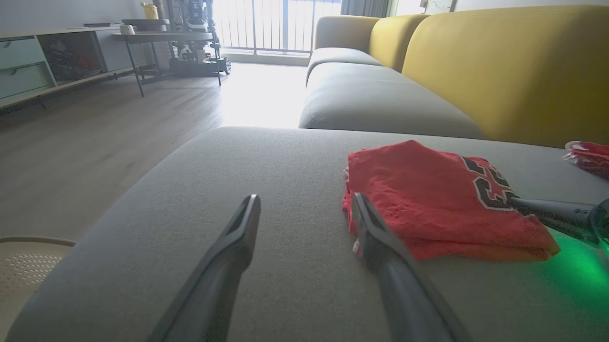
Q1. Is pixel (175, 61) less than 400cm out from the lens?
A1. yes

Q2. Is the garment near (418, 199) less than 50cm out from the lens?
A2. yes

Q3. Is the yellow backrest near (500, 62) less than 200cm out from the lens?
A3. yes

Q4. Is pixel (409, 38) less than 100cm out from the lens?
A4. no

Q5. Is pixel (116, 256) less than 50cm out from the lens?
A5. yes

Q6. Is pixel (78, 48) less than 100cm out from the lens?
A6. no

